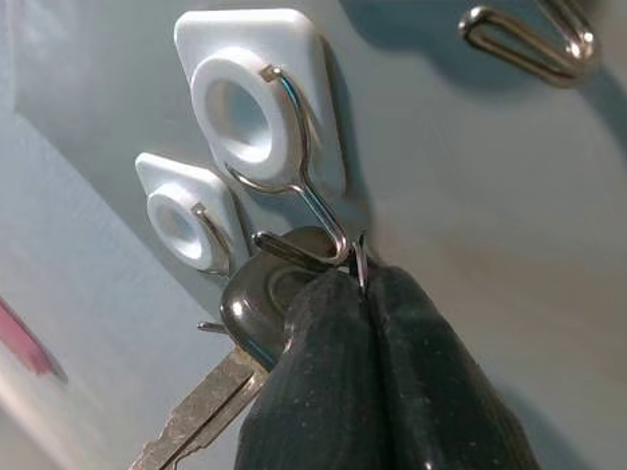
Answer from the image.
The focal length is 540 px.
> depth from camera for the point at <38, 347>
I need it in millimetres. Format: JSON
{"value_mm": 546}
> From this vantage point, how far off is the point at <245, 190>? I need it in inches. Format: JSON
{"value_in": 5.8}
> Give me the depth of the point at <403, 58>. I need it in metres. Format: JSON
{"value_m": 0.094}
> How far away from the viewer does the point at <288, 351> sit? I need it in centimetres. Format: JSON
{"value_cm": 7.4}
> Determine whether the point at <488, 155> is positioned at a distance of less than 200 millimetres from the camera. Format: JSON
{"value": true}
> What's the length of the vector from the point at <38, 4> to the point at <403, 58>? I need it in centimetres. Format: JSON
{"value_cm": 13.5}
